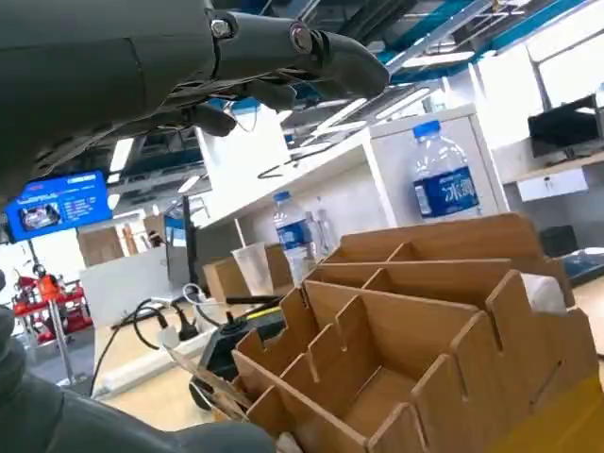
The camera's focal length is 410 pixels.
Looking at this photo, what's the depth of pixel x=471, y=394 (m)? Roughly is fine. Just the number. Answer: 0.17
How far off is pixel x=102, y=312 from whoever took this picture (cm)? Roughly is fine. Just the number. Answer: 151
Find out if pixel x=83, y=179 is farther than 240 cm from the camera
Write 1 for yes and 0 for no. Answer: 1
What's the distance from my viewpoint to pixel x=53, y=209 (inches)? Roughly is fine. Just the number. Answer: 192
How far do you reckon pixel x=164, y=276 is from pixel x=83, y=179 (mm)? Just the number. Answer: 4160
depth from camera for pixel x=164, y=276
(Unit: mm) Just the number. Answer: 1626
